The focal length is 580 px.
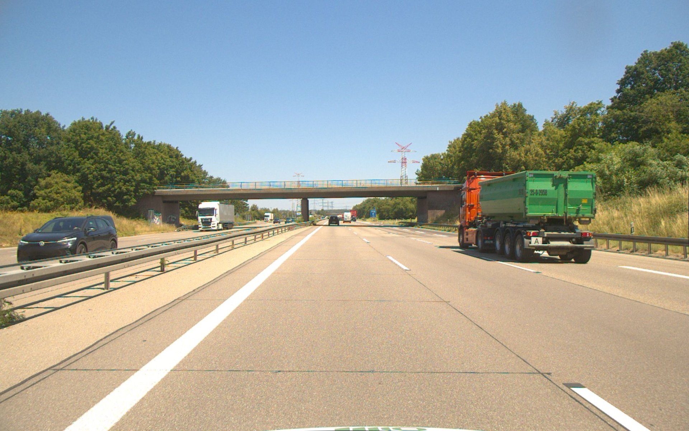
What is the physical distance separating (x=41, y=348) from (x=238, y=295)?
4.77m

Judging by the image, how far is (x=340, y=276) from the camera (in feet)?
48.9

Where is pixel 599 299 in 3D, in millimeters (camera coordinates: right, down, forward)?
(4819, 1609, 11221)

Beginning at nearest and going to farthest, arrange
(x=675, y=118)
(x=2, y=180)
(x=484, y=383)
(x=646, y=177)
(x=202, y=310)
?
1. (x=484, y=383)
2. (x=202, y=310)
3. (x=646, y=177)
4. (x=675, y=118)
5. (x=2, y=180)

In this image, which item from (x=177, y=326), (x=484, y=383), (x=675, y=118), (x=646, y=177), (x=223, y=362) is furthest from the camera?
(x=675, y=118)

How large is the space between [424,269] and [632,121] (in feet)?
213

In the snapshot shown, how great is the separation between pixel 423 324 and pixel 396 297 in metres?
2.79

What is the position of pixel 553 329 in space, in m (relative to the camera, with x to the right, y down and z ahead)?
(2.84, 1.56, 8.08)

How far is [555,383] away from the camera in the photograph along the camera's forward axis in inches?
216

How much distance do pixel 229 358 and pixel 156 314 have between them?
10.3ft

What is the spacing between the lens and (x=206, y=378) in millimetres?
5410

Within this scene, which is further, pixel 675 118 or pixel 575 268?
pixel 675 118

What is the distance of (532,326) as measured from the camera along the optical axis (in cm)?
828

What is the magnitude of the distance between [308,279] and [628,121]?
6772cm

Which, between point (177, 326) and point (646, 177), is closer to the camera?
point (177, 326)

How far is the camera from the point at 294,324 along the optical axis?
8.26 m

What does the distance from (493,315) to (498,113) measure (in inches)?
2812

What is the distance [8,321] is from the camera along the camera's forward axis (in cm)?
815

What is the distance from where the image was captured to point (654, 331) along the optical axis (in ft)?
26.2

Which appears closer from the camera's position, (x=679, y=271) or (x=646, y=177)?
(x=679, y=271)

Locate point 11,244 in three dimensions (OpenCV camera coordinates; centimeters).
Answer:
(-2680, 245, 4585)

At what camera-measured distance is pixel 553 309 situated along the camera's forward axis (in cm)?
980

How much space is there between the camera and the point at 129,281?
13.7 metres
